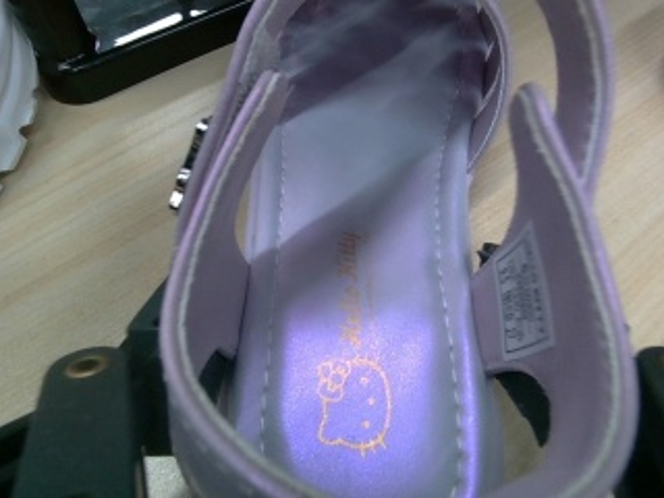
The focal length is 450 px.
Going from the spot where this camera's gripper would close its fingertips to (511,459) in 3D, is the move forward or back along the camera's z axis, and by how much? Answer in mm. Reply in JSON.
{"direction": "back", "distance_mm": 32}

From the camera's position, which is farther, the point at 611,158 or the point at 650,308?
the point at 611,158

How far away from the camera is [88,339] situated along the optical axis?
10.6 cm

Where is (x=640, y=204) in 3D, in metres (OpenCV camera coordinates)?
(0.089, -0.013, 0.132)

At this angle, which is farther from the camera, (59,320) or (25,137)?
(25,137)

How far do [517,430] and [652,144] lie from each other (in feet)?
0.366

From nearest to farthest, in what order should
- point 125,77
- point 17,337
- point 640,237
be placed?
point 17,337 → point 640,237 → point 125,77

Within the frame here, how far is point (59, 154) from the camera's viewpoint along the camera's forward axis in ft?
0.442

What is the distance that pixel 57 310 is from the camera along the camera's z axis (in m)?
0.109

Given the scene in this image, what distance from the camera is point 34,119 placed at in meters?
0.142

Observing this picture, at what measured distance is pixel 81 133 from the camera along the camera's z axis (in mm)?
139

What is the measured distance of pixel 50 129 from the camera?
5.50 inches

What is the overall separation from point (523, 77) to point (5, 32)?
164mm

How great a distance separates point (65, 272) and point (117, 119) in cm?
5.6

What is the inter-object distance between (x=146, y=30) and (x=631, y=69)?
0.169m

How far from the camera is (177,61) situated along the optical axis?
0.155 metres

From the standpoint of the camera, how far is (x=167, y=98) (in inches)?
5.83

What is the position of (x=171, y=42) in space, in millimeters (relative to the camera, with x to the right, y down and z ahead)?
(-55, -70, 150)

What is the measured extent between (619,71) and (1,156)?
203 mm

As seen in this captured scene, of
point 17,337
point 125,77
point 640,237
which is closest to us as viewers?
point 17,337

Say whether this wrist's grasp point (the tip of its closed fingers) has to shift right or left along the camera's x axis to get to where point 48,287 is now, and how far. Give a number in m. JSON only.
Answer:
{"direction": "left", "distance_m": 0.078}

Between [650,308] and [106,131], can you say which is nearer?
[650,308]

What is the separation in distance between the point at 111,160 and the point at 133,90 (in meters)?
0.031

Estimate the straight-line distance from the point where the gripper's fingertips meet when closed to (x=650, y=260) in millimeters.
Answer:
81

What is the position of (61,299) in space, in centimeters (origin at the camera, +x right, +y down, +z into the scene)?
(-6.9, 1.3, 11.1)

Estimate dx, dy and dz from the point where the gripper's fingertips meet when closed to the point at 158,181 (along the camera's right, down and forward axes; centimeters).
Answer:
(-5.6, -2.7, 1.7)

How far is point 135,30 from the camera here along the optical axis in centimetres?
14.8
